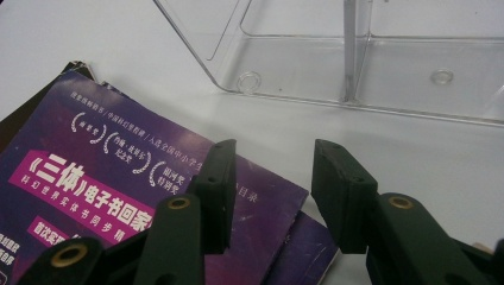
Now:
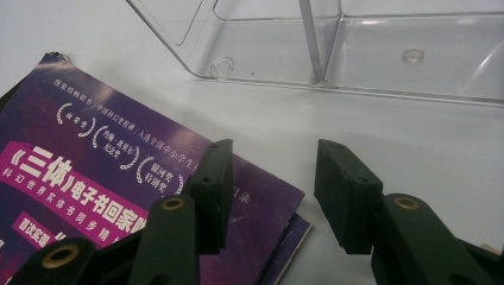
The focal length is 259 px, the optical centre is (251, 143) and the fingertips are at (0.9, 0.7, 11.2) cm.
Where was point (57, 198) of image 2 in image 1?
[71, 202]
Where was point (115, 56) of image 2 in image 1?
[137, 66]
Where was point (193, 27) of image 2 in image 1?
[222, 41]
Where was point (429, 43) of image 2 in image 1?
[458, 66]
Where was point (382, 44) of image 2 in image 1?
[410, 65]
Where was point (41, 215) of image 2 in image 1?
[55, 219]
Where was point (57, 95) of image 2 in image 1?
[73, 106]
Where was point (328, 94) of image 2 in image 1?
[358, 112]
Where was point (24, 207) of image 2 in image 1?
[39, 211]
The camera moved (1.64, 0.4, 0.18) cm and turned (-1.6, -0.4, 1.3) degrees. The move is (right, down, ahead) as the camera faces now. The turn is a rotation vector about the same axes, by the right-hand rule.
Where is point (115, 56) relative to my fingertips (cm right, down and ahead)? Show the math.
Same point in image 1: (137, 66)
Lens distortion: small
Without the rotation = (137, 66) rotated by (1.6, 0.4, -1.3) degrees = (136, 61)
Disparity in x = 136 - 115 = 21 px
Pixels from centre = 136 - 251 = -115 px
Depth = (focal length * move right - pixels from centre * move ahead) / disparity = (259 * 1.64 - (-115) * 0.18) / 21 = (424.76 - (-20.7)) / 21 = 445.46 / 21 = 21.2 cm
Right of the camera = (x - centre x) * depth / focal length = (115 - 251) * 21.2 / 259 = -11.1 cm
Down from the camera = (y - centre y) * depth / focal length = (56 - 143) * 21.2 / 259 = -7.1 cm
From the fingertips = (right, down, depth) - fingertips = (-11.1, -7.1, 21.2) - (0.9, 0.7, 11.2) = (-12.0, -7.8, 10.0) cm
Between the fingers? no
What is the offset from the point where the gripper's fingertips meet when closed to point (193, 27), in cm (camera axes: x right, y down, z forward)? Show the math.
Same point in image 1: (222, 41)
Lens distortion: small
Without the rotation = (222, 41) rotated by (1.6, 0.4, -1.3) degrees = (221, 33)
Disparity in x = 221 - 193 = 28 px
Pixels from centre = 221 - 251 = -30 px
Depth = (focal length * move right - pixels from centre * move ahead) / disparity = (259 * 1.64 - (-30) * 0.18) / 28 = (424.76 - (-5.4)) / 28 = 430.16 / 28 = 15.4 cm
Right of the camera = (x - centre x) * depth / focal length = (193 - 251) * 15.4 / 259 = -3.4 cm
Down from the camera = (y - centre y) * depth / focal length = (27 - 143) * 15.4 / 259 = -6.9 cm
From the fingertips = (right, down, depth) - fingertips = (-3.4, -6.9, 15.4) - (0.9, 0.7, 11.2) = (-4.3, -7.6, 4.2) cm
Between the fingers? no
